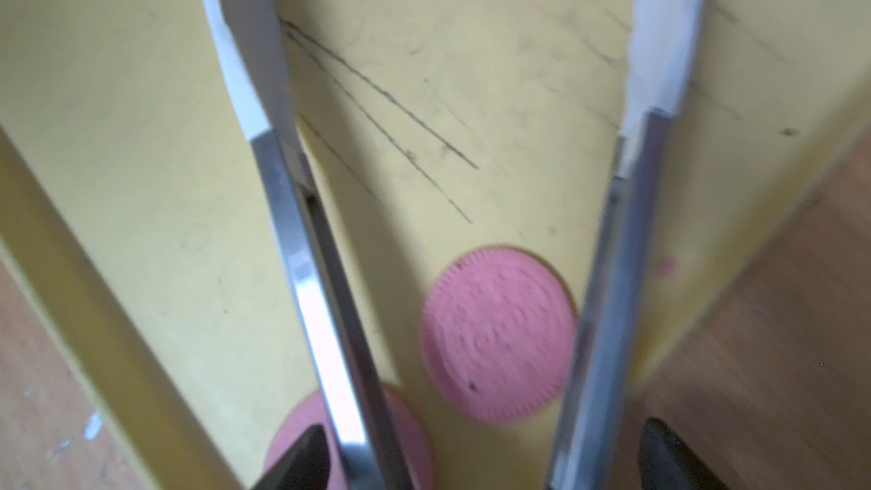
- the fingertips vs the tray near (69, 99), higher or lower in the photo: lower
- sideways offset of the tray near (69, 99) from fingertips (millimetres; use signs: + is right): -125
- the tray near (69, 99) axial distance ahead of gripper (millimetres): 63
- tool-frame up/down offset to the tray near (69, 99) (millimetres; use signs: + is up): 59
